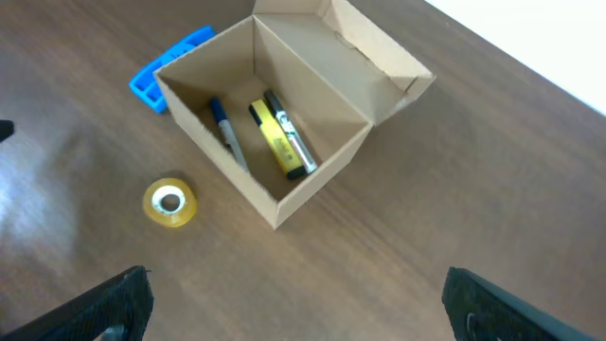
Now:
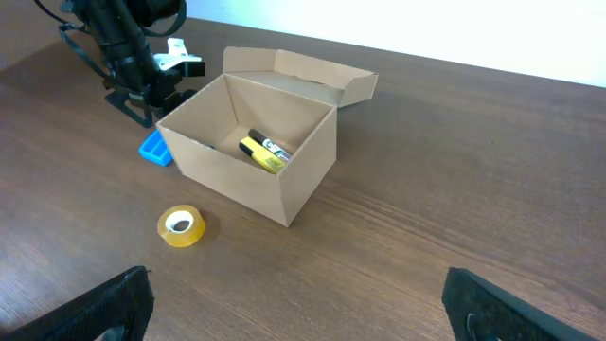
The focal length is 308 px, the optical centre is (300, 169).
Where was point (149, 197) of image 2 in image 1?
[136, 151]
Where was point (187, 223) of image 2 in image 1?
[176, 199]
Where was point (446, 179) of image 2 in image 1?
[461, 219]
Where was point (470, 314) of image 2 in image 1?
on the gripper
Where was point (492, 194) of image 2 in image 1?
[499, 250]
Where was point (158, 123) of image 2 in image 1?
[158, 82]
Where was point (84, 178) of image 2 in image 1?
[59, 101]
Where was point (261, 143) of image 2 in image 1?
[275, 114]
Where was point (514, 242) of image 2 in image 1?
hidden
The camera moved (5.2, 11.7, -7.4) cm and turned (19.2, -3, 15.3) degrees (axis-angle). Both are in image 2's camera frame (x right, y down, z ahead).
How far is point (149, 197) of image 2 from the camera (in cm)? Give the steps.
In image 1: (136, 151)
Lens distortion: small
With the camera's turn undone = (136, 151) rotated by (-19.2, 3, -15.3) degrees = (162, 299)
Disparity in y = 299 - 197 = 102 px
Pixels from centre = 299 - 169 = 130 px
Depth = (focal length * move down - pixels from centre * move ahead) / disparity = (308 * 11.7 - 130 * (-7.4)) / 102 = (3603.6 - (-962)) / 102 = 4565.6 / 102 = 44.8 cm
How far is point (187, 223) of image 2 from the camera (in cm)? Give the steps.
In image 1: (176, 199)
Lens distortion: small
With the camera's turn undone = (176, 199) rotated by (-19.2, 3, -15.3) degrees = (209, 342)
Disparity in y = 342 - 223 = 119 px
Pixels from centre = 342 - 169 = 173 px
Depth = (focal length * move down - pixels from centre * move ahead) / disparity = (308 * 11.7 - 173 * (-7.4)) / 119 = (3603.6 - (-1280.2)) / 119 = 4883.8 / 119 = 41.0 cm
